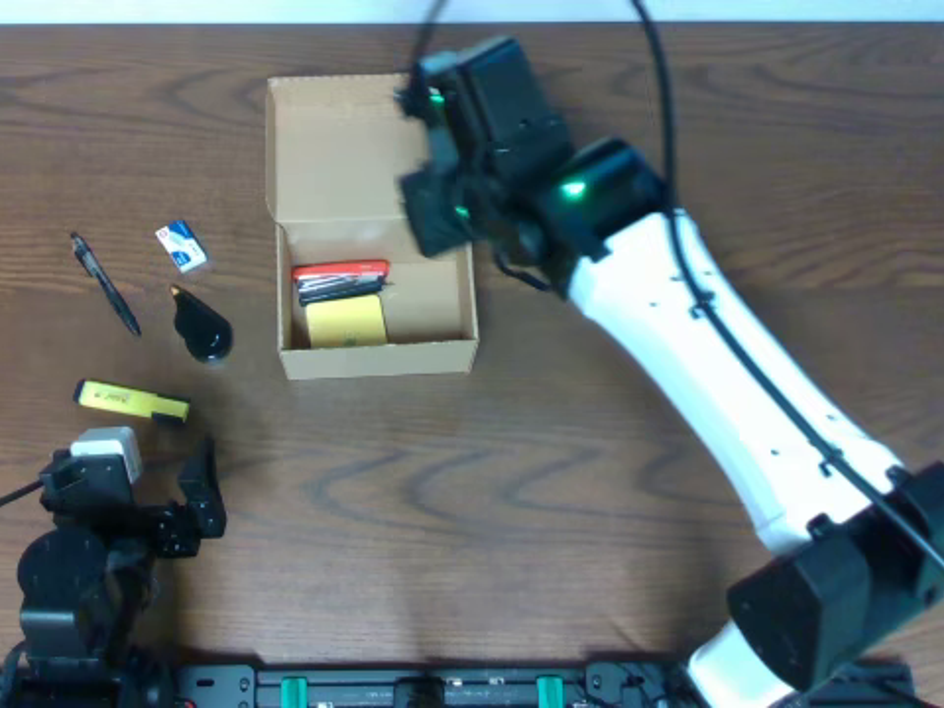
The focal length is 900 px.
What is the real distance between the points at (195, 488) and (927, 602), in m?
0.498
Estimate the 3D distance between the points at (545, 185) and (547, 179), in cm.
0.6
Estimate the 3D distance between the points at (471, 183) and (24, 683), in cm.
46.1
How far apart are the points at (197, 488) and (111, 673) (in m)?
0.150
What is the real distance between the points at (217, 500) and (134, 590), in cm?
10.9
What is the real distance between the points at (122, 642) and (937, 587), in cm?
51.8
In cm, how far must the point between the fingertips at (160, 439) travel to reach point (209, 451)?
5.3
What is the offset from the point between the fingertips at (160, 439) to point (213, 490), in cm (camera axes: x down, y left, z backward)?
4.0, -5.2, 2.9
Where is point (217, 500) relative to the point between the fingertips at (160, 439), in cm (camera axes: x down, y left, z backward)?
4.8, -5.6, 3.3
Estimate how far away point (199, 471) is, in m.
0.717
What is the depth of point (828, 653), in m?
0.442
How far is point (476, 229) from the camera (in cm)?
61.8
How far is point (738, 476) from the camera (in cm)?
46.0
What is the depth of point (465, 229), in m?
0.636
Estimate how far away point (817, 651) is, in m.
0.432
